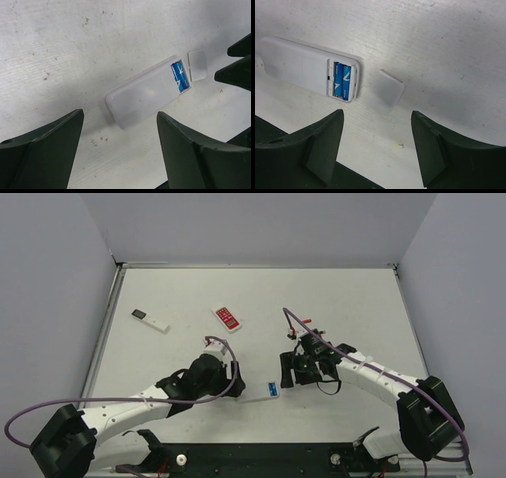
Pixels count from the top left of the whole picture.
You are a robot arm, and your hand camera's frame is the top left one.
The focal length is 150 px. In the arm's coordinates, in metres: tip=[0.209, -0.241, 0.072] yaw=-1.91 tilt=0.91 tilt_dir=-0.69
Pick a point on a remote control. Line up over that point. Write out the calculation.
Remote control: pixel (145, 96)
Spot straight below the gripper: (103, 106)
Gap right in the picture ≈ 0.054 m
Gap up in the picture ≈ 0.014 m
Picture right, in the arm's axes = (cos(yaw), sin(yaw)) = (cos(-1.91), sin(-1.91)) = (-0.333, -0.943)
Picture up, in the arm's axes = (-sin(yaw), cos(yaw)) = (0.943, -0.333)
Move = gap right · picture right + gap up · picture up = 0.054 · (-0.333, -0.943) + 0.014 · (0.943, -0.333) = (-0.005, -0.056) m
Goal = tip + move = (0.209, -0.241) + (-0.005, -0.056) = (0.204, -0.297) m
Length of the move = √((-0.005)² + (-0.056)²) = 0.056 m
Lined up before the move (within 0.02 m)? 0.056 ≥ 0.02, so no
